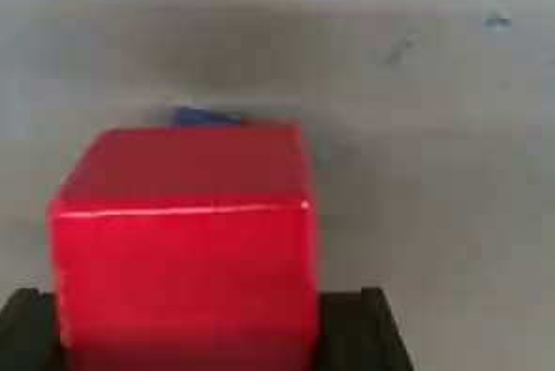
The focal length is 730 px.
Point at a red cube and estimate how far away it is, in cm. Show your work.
Location: (185, 228)
Edges: (55, 284), (312, 274)
Size in pixels = √((312 − 55)² + (284 − 274)²) = 257 px
True size ≈ 4.3 cm
Distance = focal length × true size / size in pixels = 730 × 4.3 / 257 = 12.2 cm
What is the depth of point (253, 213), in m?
0.117
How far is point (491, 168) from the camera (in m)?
0.242
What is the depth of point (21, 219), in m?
0.244
